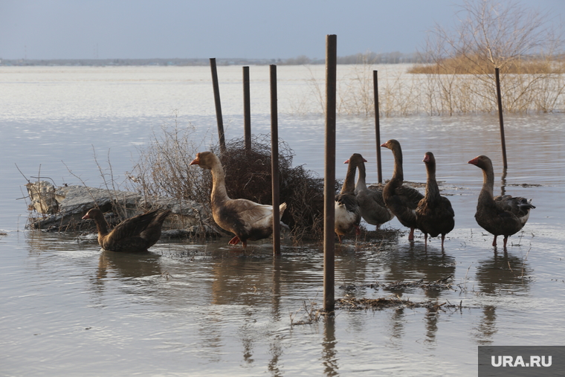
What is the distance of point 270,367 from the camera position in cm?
948

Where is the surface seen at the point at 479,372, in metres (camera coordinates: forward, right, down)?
(9.34, 1.37, 1.27)

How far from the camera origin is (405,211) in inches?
722

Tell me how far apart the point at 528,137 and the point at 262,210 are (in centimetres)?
2924

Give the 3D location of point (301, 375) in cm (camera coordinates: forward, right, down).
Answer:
(926, 13, 128)

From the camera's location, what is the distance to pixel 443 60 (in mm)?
61625

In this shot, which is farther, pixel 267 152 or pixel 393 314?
pixel 267 152

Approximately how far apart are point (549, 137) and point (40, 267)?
31466 millimetres

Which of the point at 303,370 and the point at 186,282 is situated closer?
the point at 303,370

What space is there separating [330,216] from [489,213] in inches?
238

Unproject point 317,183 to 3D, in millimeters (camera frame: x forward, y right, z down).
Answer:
(20141, 529, -78)

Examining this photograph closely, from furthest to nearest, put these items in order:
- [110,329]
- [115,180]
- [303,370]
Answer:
[115,180] → [110,329] → [303,370]

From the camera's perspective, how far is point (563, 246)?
1711cm

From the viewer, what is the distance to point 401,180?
18953 millimetres

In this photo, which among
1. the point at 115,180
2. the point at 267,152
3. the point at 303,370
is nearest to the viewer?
the point at 303,370

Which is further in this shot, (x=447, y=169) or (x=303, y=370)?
(x=447, y=169)

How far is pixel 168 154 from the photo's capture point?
21969mm

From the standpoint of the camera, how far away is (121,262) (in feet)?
54.3

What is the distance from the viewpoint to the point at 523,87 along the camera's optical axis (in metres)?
59.6

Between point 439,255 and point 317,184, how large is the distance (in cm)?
369

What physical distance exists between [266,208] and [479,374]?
829 cm

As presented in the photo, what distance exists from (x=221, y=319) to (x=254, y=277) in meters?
3.01

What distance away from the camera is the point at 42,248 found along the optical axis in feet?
58.7
